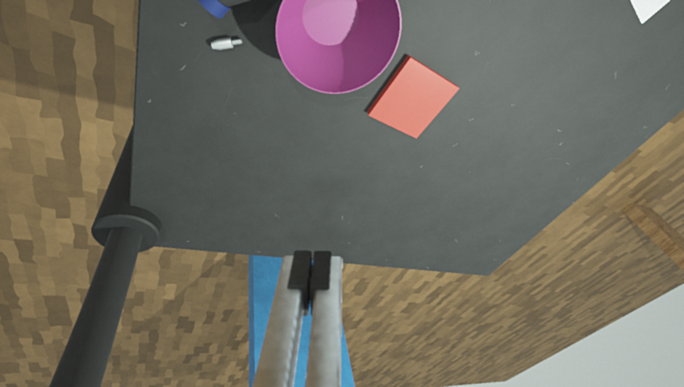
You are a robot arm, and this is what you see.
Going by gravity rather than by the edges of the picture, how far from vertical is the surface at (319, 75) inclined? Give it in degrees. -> 28 degrees.
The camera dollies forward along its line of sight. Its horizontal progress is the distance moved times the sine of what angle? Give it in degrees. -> 46 degrees.
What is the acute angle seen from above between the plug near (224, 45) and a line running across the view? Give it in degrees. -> 5 degrees.
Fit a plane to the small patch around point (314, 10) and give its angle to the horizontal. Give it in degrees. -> 0 degrees.
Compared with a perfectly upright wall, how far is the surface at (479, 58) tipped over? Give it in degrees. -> 90 degrees.
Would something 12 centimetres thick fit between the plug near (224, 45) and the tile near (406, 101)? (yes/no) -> Yes.
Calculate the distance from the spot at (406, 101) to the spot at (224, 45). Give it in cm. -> 23 centimetres.
